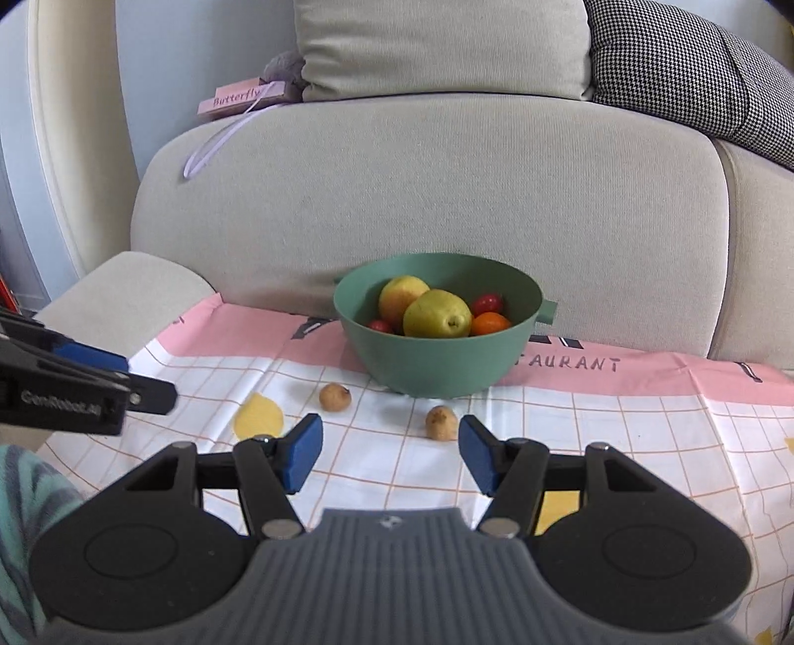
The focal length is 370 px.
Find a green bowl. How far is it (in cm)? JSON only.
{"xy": [426, 368], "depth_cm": 28.1}
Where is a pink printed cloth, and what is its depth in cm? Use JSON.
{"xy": [698, 415], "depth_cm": 25.8}
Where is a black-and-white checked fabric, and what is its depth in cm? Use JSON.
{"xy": [657, 70], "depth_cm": 30.0}
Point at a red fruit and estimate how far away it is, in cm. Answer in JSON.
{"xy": [486, 303], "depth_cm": 38.8}
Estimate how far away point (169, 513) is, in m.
0.054
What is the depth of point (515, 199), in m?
0.382
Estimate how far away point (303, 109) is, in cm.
44.8
